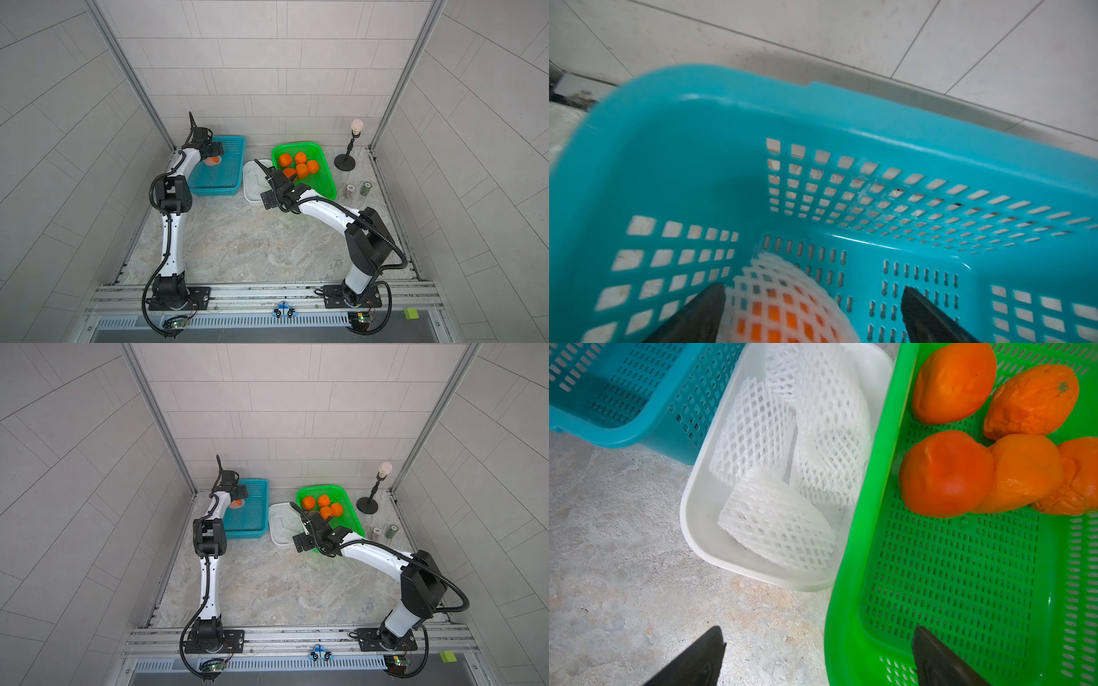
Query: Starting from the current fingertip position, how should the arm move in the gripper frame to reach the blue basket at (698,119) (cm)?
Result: 4.2 centimetres to the left, 7.5 centimetres up, 0.7 centimetres forward.
